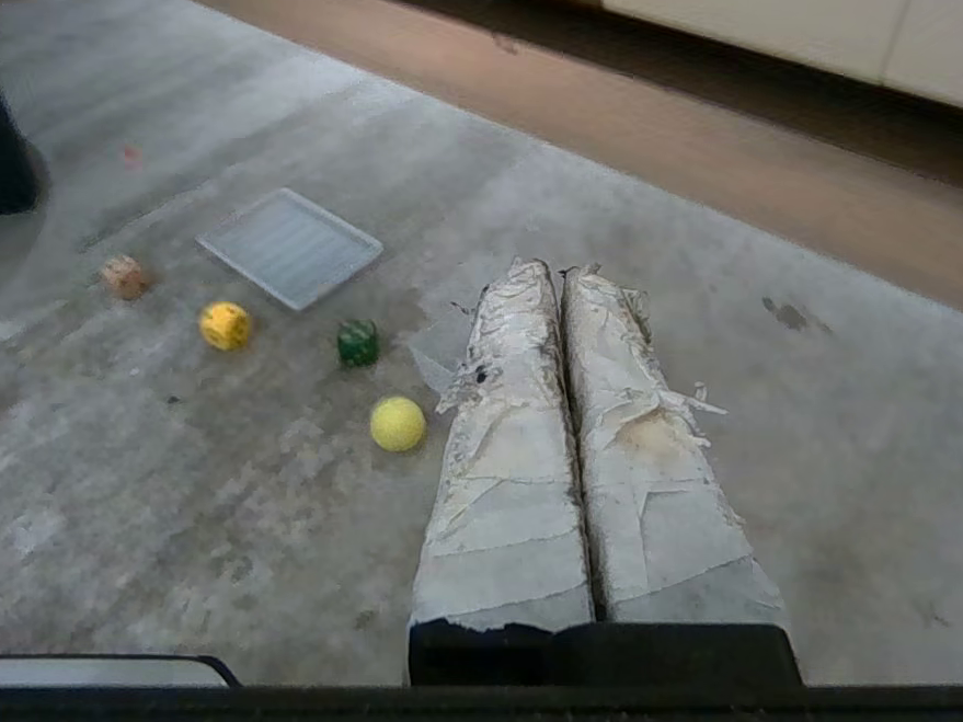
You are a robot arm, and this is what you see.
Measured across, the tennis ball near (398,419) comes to 6.5 centimetres.
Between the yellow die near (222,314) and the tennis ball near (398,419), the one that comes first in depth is the tennis ball.
